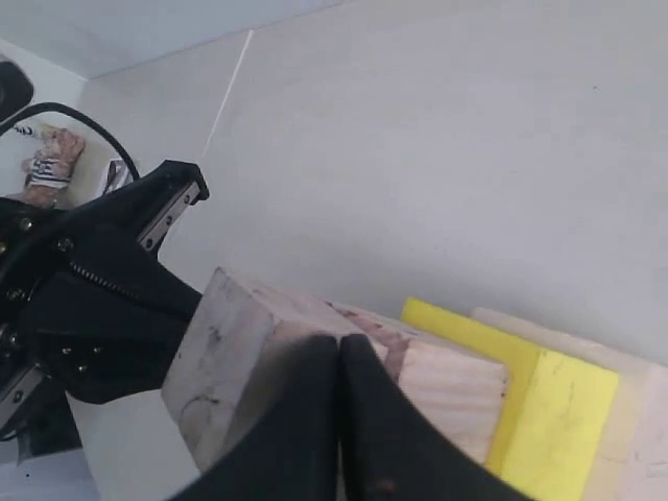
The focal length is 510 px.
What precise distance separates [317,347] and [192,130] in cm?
84.0

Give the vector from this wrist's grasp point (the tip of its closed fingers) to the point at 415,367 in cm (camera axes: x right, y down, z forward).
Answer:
(2.1, 0.4, 2.0)

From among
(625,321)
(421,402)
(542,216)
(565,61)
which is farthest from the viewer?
(565,61)

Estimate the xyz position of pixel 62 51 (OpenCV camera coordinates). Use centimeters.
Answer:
(-82.8, -54.6, 159.5)

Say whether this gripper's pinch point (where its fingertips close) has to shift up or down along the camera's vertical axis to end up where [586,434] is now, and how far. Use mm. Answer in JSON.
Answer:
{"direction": "down", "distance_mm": 40}

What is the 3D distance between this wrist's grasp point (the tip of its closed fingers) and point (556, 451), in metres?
0.103

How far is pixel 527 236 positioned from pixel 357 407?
0.282 m

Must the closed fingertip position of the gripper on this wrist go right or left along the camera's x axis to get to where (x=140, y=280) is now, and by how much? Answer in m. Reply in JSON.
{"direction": "left", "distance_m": 0.073}

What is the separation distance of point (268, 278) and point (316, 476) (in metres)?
0.494

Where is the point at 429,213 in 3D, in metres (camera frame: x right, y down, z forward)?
(0.077, -0.013, 0.409)

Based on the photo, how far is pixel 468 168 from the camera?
1.297 ft

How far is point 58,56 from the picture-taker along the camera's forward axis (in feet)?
5.511

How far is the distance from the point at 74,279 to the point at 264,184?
17.72 inches

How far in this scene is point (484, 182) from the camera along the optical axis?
37.9 centimetres

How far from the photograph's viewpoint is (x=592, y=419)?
0.619 feet

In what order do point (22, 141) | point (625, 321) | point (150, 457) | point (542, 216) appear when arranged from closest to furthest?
point (625, 321)
point (542, 216)
point (150, 457)
point (22, 141)

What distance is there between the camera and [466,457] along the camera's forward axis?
7.1cm

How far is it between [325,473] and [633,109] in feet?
1.059

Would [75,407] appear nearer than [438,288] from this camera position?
No

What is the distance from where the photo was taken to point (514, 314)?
327mm

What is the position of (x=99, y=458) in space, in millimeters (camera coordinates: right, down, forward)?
(-326, 322, 730)

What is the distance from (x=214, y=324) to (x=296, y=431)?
0.233 feet

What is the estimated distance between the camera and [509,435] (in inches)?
6.36

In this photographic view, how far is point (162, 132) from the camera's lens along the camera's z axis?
3.340 ft

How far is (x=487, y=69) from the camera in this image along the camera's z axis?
415 mm

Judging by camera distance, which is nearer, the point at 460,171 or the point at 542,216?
the point at 542,216

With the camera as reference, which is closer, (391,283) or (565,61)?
(565,61)
